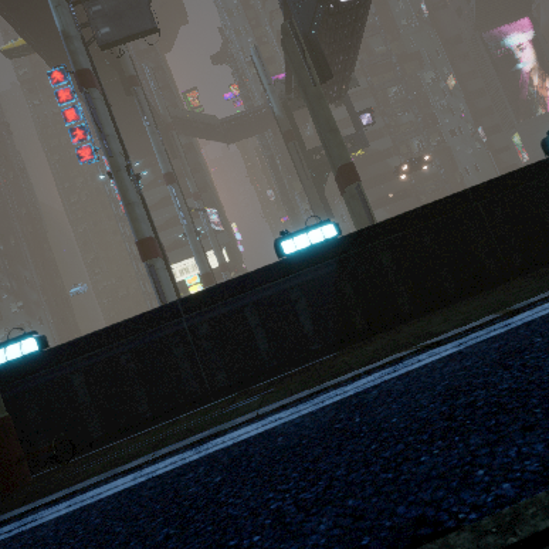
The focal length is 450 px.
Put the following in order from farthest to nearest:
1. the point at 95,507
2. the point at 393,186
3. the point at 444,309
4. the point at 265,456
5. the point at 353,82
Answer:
the point at 393,186 > the point at 353,82 > the point at 444,309 > the point at 95,507 > the point at 265,456

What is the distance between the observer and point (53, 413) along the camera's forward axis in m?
8.40

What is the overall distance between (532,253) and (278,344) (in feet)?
16.9

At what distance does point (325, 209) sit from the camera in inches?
1532

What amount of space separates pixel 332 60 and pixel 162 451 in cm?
2994

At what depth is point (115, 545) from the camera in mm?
2749

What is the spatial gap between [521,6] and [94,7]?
64.1 meters

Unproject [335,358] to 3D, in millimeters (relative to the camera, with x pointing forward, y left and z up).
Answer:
(7521, -1056, -1401)

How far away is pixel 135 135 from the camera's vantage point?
57689 mm

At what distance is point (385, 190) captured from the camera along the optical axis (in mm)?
60481

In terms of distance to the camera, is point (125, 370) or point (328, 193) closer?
point (125, 370)

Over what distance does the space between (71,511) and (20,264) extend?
231 feet

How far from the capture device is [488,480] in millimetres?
1658

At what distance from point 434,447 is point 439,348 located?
2676 mm

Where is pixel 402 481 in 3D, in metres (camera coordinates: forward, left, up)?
(1.96, -0.57, -0.92)

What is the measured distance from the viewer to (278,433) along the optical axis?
3.85 m

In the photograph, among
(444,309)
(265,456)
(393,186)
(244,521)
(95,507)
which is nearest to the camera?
(244,521)

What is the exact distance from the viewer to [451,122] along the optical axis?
64126mm

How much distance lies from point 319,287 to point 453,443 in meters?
6.31

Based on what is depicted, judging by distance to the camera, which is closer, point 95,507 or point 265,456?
point 265,456

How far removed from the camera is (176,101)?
2584 inches

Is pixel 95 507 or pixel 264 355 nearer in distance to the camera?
pixel 95 507

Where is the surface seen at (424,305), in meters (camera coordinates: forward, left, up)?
(8.29, -2.86, -0.59)
